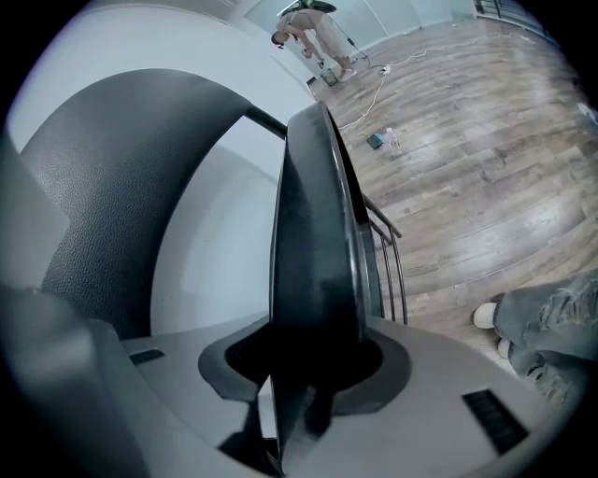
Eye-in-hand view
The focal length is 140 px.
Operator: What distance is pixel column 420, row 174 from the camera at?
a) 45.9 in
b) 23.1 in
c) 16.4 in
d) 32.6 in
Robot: b
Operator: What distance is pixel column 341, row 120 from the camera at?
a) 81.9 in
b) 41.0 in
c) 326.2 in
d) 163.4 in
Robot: b
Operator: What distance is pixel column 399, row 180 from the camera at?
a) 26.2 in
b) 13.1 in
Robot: a
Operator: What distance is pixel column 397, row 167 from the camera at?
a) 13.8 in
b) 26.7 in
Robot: b
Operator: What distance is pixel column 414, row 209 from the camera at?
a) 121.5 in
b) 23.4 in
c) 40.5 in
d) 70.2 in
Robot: b
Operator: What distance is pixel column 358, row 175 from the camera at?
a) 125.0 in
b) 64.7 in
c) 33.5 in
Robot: c
